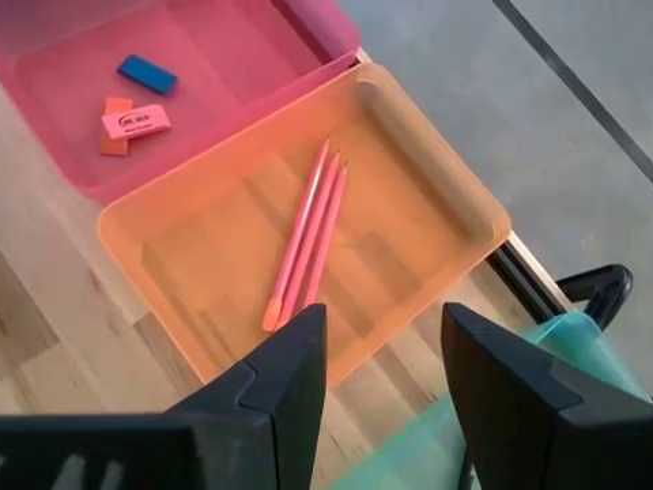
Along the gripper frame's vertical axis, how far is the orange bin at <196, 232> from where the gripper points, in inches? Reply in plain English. Go 2.4 inches down.
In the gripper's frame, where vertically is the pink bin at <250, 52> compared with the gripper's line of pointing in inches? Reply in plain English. Offset is 3.3 inches up.
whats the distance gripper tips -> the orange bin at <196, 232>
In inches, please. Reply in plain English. It measures 11.5 inches.
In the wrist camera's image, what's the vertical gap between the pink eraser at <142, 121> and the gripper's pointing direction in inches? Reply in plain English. Approximately 1.0 inches up.
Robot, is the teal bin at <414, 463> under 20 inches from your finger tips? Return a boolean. true
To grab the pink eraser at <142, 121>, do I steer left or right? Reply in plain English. Left, no doubt.
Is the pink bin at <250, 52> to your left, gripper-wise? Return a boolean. true
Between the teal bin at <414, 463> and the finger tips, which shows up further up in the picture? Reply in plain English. In the picture, the finger tips appear further up.
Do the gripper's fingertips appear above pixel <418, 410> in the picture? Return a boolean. True.
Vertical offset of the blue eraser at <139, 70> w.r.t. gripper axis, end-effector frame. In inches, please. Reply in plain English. A correction of 2.6 inches up.
